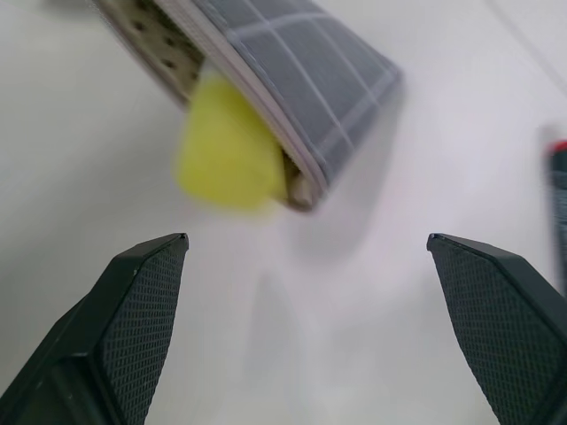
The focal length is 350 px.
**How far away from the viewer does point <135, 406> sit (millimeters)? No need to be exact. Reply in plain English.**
It's roughly 65 mm from the lens.

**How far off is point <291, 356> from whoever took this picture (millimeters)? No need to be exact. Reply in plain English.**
Close to 154 mm.

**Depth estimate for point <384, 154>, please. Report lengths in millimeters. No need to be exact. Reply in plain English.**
It's 187 mm away.

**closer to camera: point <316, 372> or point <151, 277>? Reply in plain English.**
Pretty sure it's point <151, 277>.

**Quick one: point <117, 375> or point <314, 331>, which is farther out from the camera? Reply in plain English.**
point <314, 331>

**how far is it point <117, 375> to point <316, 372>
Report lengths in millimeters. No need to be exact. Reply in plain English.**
That's roughly 114 mm.

